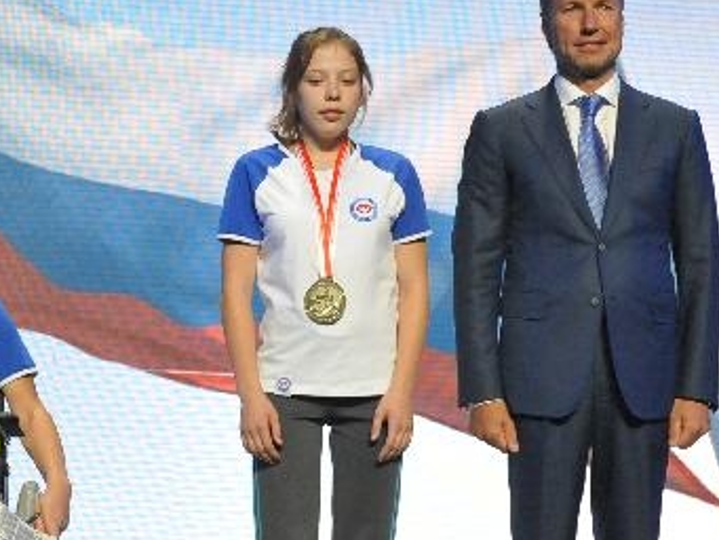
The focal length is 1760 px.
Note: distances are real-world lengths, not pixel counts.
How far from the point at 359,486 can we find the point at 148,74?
2701 millimetres

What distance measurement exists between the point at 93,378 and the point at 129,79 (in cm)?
92

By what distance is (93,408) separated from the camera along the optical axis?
5.24 metres

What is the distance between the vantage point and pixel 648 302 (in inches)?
116

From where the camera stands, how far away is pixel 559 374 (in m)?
2.91

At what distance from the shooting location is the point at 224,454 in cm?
533

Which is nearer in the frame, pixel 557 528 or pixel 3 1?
pixel 557 528

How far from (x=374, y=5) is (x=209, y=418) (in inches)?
55.1

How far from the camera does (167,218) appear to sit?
17.6 feet

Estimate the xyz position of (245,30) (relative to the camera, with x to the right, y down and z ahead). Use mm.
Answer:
(-354, -744, 5472)

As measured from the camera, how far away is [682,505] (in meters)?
5.68

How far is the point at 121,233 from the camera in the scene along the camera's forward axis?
533cm

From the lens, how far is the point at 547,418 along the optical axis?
2914 millimetres

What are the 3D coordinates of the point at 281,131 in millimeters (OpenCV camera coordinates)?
(-136, -241, 3072)

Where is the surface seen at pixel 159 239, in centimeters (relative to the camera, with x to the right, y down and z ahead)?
(-61, -9, 536)

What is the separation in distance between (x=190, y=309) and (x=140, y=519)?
65cm

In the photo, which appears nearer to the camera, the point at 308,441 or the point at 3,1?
the point at 308,441

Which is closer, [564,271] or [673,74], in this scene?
[564,271]

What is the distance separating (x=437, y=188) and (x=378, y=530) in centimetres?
273

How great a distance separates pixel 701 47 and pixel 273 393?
330cm

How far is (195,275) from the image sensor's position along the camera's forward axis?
212 inches
